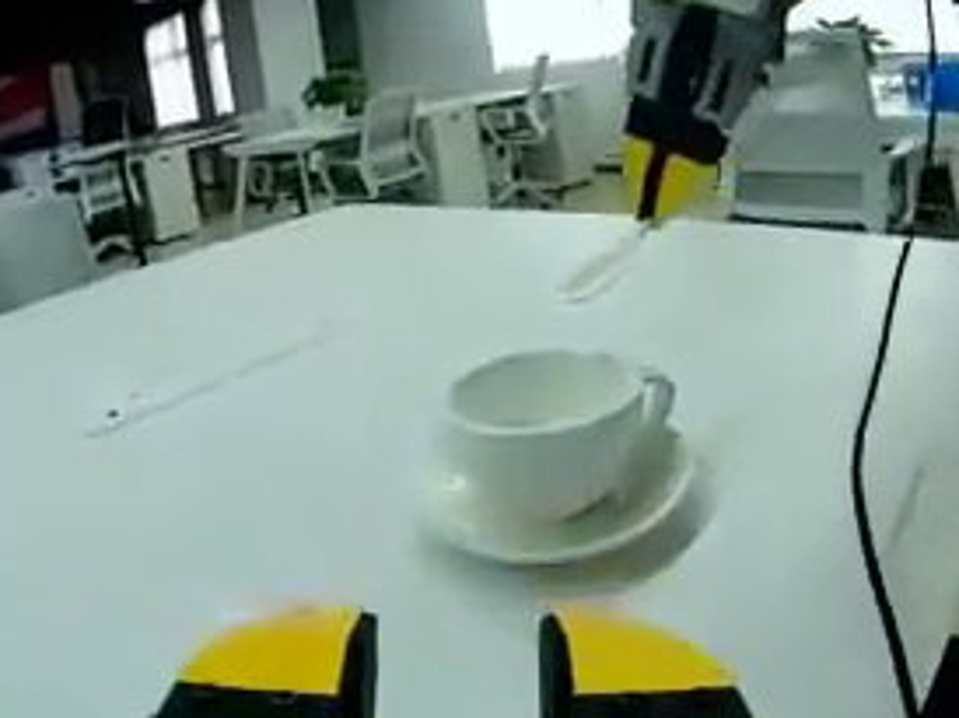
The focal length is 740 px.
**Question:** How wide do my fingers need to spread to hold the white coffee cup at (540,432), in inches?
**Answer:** 3.9 inches

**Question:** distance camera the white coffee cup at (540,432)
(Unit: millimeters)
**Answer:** 322 millimeters

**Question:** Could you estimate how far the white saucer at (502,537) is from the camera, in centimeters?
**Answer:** 34.6 centimeters

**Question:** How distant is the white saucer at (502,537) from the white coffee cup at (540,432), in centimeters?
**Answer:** 6.4 centimeters

